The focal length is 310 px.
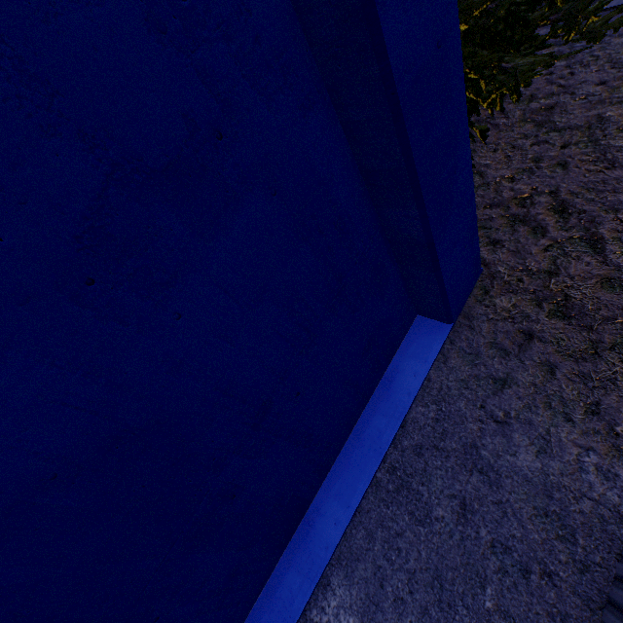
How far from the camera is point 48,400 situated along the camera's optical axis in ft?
5.05

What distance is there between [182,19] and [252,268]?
4.29 ft

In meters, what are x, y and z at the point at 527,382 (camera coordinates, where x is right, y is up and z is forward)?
(2.43, -0.80, 3.51)

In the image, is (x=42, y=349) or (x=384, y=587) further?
(x=384, y=587)

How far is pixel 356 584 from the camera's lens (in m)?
3.28

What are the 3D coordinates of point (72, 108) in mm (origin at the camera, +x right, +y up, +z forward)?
(-996, 846, 1298)

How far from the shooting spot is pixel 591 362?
3.33 metres

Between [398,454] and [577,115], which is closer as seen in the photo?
[398,454]

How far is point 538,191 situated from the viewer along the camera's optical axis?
15.4 ft

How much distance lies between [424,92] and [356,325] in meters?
2.10

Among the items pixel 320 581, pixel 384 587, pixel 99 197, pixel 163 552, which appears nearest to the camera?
pixel 99 197

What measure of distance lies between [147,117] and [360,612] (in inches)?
177

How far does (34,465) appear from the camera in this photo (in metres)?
1.58

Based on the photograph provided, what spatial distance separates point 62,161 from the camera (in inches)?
52.1

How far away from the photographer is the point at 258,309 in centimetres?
233

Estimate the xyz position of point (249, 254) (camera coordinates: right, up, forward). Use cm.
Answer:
(-42, 39, 214)

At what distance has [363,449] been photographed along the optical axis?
390cm

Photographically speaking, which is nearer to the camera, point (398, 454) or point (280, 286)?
point (280, 286)

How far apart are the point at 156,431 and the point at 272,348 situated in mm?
991

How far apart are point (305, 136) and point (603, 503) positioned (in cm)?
399

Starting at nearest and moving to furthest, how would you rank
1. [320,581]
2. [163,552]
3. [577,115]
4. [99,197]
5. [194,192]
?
[99,197] < [194,192] < [163,552] < [320,581] < [577,115]

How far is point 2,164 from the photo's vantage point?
120 cm

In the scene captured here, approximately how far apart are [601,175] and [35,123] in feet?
20.2
